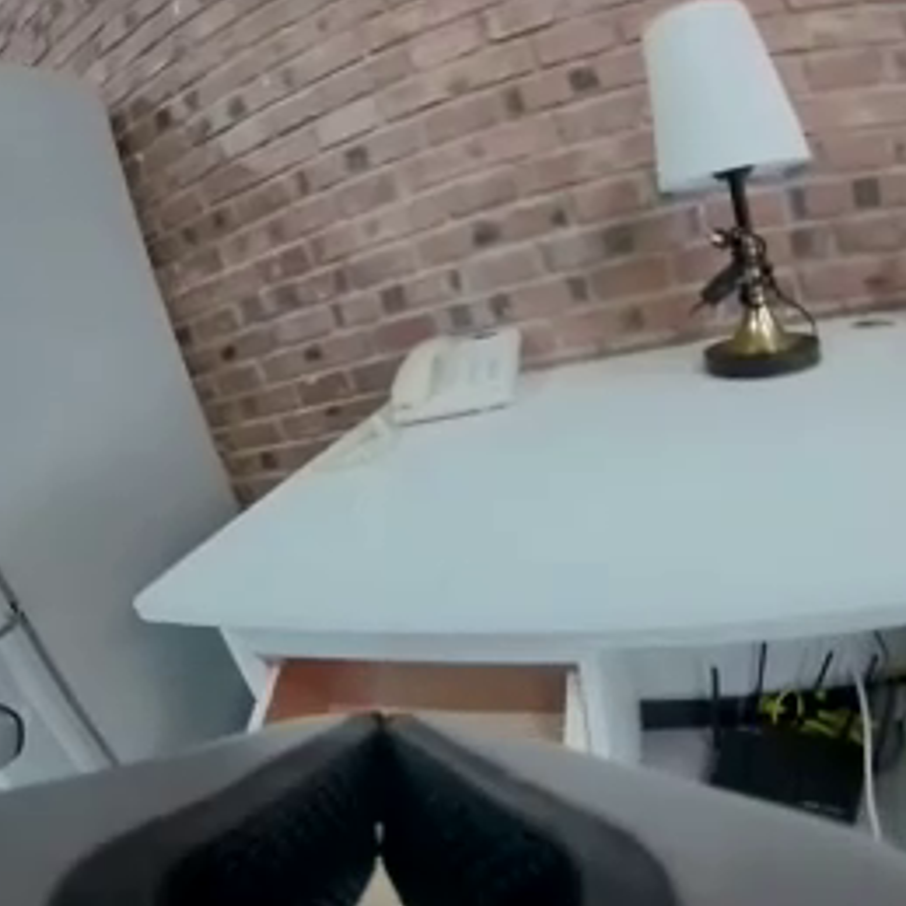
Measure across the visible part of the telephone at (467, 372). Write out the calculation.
Physical size ≈ 17.5 cm
Edge pixels: (392, 386), (520, 363)
Size in the image = √((520 - 392)² + (386 - 363)²) = 130 px
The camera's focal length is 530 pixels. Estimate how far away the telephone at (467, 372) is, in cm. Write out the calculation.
Distance = focal length × physical size / size in the image = 530 × 17.5 / 130 = 71.3 cm
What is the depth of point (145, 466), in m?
0.852
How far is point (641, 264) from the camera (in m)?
0.702
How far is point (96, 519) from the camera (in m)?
0.748
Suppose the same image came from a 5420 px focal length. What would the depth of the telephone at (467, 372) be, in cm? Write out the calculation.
Distance = focal length × physical size / size in the image = 5420 × 17.5 / 130 = 729.6 cm
